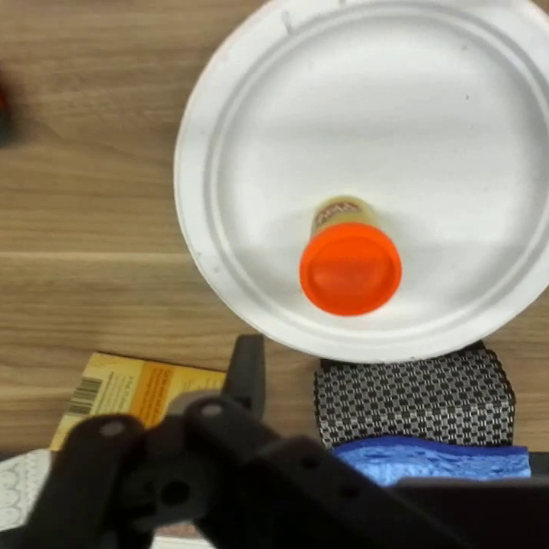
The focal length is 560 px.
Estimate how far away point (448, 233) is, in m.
0.324
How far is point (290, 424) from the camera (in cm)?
40.5
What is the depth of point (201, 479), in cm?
11.4
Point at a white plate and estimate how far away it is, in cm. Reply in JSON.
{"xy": [388, 138], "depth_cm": 29.4}
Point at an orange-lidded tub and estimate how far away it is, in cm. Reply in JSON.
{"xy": [349, 258], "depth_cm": 26.8}
